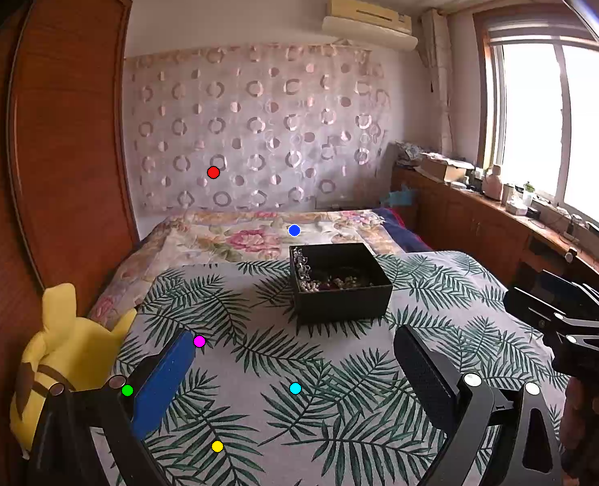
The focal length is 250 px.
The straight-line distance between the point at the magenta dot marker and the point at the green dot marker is 256 mm.
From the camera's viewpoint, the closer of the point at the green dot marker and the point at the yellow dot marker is the point at the green dot marker.
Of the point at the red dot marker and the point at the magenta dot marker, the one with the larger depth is the point at the red dot marker.
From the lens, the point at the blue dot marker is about 1330 mm away.
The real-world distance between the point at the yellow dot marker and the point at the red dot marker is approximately 2096 mm.
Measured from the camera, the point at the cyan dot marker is 235 mm away.
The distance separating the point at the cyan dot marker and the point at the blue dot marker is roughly 1118 mm.
